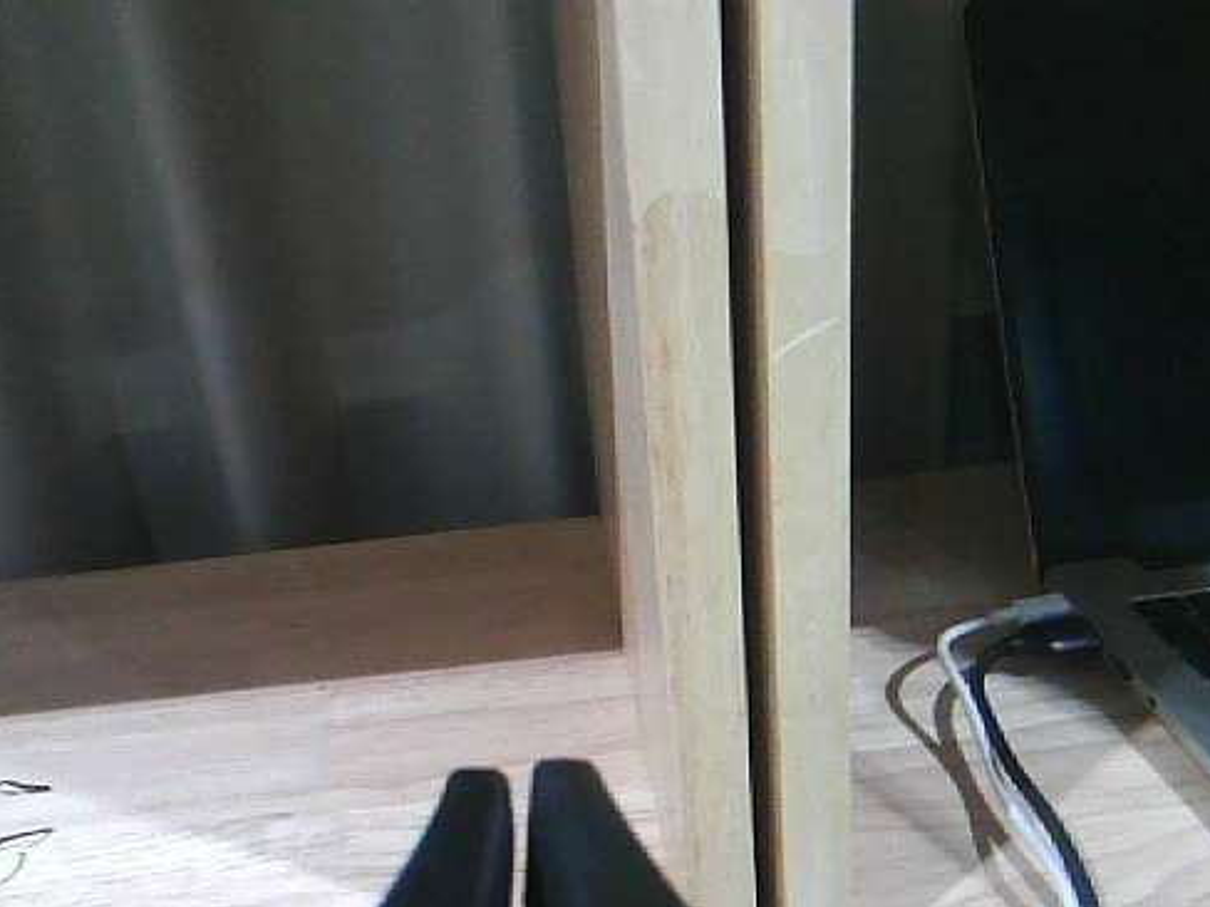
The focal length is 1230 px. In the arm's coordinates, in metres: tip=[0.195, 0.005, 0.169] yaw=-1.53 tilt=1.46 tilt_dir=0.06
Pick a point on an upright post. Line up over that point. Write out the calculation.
Upright post: pixel (722, 496)
Where the gripper would land: below the image
Gap right in the image ≈ 0.040 m
Gap up in the image ≈ 0.135 m
Image right, in the arm's axes = (cos(yaw), sin(yaw)) = (cos(-1.53), sin(-1.53)) = (0.041, -0.999)
Image up, in the arm's axes = (-sin(yaw), cos(yaw)) = (0.999, 0.041)
Move = gap right * image right + gap up * image up = 0.040 * (0.041, -0.999) + 0.135 * (0.999, 0.041) = (0.137, -0.034) m
New position = tip + move = (0.195, 0.005) + (0.137, -0.034) = (0.332, -0.029) m
Length of the move = sqrt(0.137^2 + (-0.034)^2) = 0.141 m
Lined up before the move (within 0.02 m)? 0.141 >= 0.02, so no
